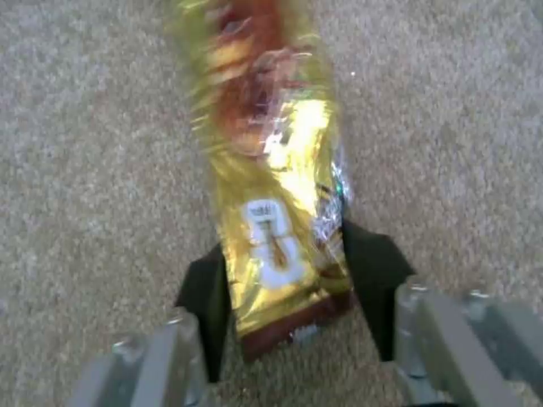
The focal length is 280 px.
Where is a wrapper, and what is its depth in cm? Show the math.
Position in the image: (271, 186)
Edge pixels: (212, 179), (341, 153)
Apparent size = sqrt((341 - 212)^2 + (179 - 153)^2) = 132 px
True size ≈ 4.9 cm
Distance from the camera = focal length * true size / apparent size = 280 * 4.9 / 132 = 10.4 cm
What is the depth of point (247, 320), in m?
0.087
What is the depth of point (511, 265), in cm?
11.6
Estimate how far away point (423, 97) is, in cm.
13.9
